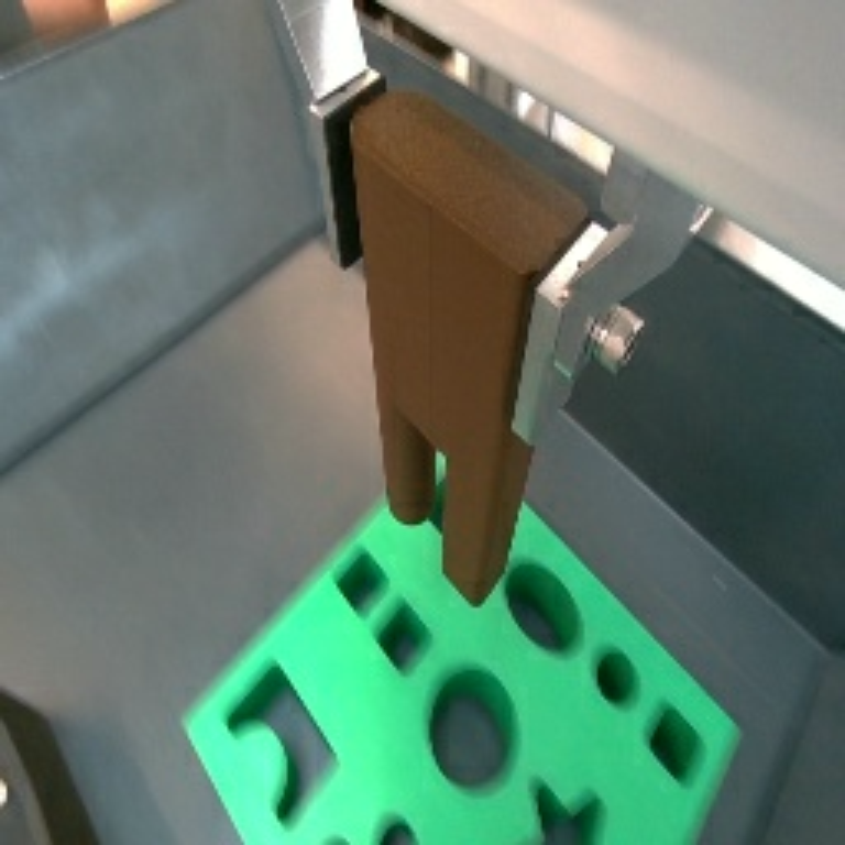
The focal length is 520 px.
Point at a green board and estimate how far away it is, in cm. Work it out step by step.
Position in the image: (331, 688)
Edges: (222, 676), (688, 676)
Size in the image = 688 - 222 = 466 px
Physical size ≈ 29.2 cm
Depth = focal length * physical size / size in the image = 520 * 29.2 / 466 = 32.6 cm
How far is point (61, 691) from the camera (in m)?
0.36
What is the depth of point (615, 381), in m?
0.42
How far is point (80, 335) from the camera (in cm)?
45.1
